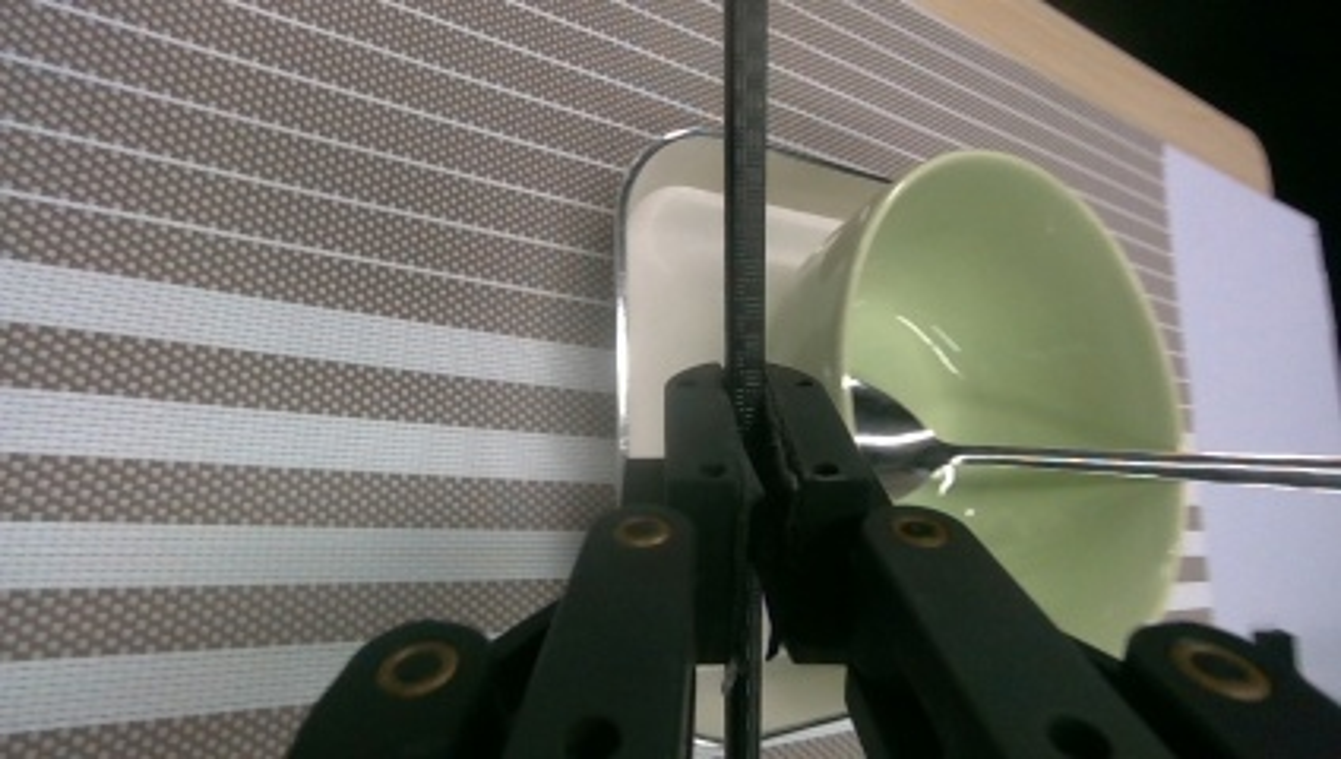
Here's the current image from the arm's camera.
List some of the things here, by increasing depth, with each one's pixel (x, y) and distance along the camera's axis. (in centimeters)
gray striped placemat: [308, 308], 14.2 cm
silver spoon: [902, 450], 17.3 cm
white tray: [672, 203], 18.9 cm
light green bowl: [978, 292], 19.6 cm
white paper: [1250, 279], 38.0 cm

